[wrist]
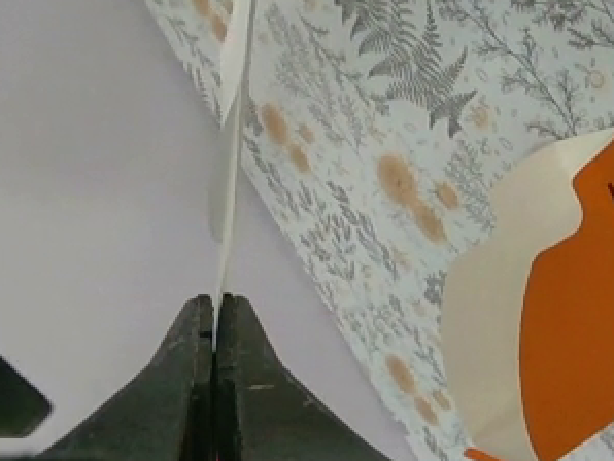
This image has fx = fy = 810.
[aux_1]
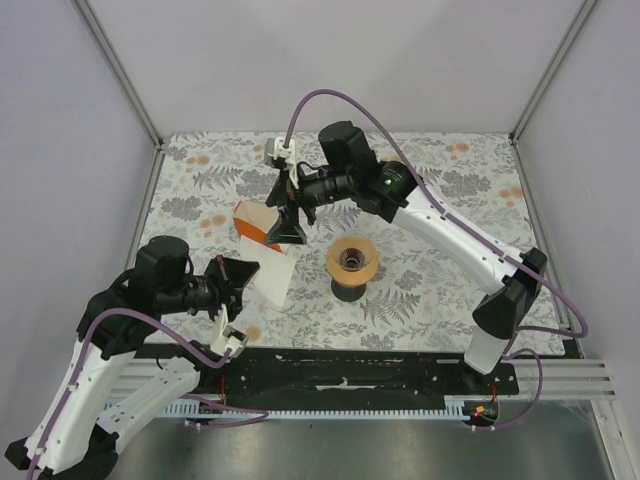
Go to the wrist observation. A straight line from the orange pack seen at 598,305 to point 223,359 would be 334 mm long.
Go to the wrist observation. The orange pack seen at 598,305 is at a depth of 408 mm.
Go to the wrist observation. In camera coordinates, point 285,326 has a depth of 826 mm.
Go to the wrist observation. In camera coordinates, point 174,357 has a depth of 113 mm.
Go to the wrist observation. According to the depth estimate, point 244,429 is 88 mm from the camera.
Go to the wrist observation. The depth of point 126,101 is 857 mm.
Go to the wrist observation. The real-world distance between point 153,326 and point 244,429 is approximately 717 mm.
